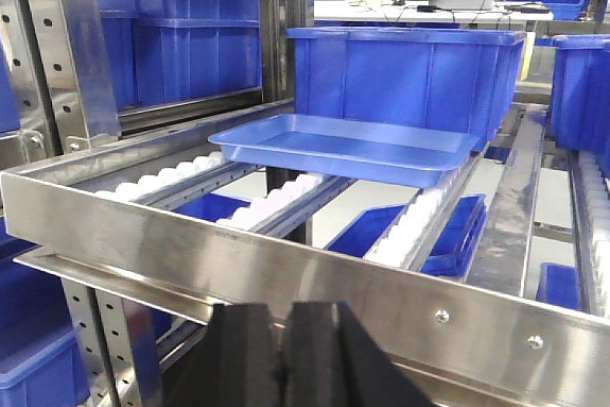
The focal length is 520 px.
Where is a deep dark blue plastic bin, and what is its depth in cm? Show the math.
Location: (216, 61)
Endpoints: (197, 20), (197, 97)
Span in the image = 97 - 20 = 77 px
Real span ≈ 13.4 cm
Distance from the camera = focal length × real span / span in the image = 520 × 13.4 / 77 = 90.5 cm
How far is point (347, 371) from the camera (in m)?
0.090
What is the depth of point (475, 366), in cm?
35.8
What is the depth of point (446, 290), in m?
0.350
